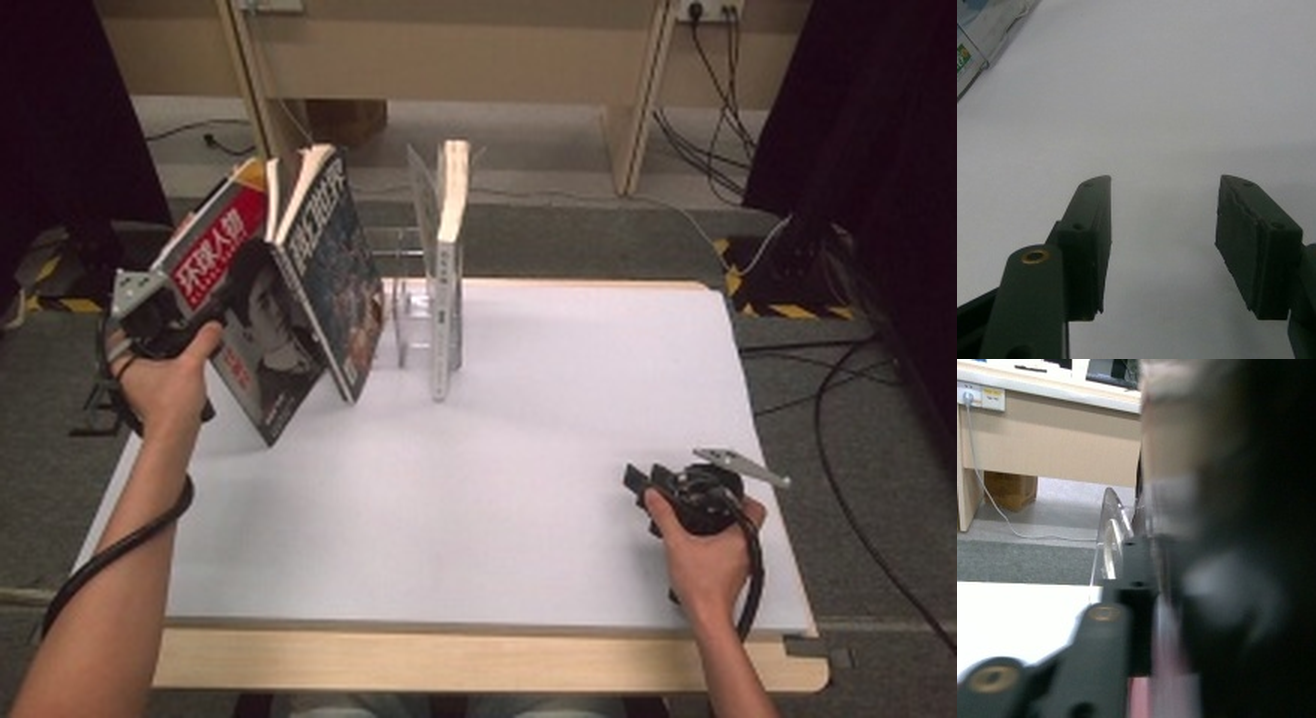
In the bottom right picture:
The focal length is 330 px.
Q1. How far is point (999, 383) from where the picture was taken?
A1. 1222 mm

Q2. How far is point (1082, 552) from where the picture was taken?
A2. 1615 mm

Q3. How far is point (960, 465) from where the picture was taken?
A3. 1373 mm

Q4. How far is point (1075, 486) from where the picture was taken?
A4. 2311 mm

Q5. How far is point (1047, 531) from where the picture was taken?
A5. 1717 mm

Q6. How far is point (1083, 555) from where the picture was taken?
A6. 1600 mm

